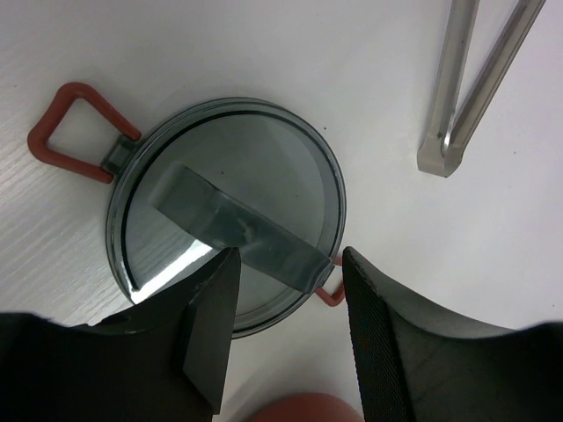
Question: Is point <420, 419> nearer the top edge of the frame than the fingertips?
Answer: No.

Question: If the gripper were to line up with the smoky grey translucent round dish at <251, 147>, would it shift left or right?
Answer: Left.

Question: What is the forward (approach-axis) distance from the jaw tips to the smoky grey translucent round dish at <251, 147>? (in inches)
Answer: 2.9 in.

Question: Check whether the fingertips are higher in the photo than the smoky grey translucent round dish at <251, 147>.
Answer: No.

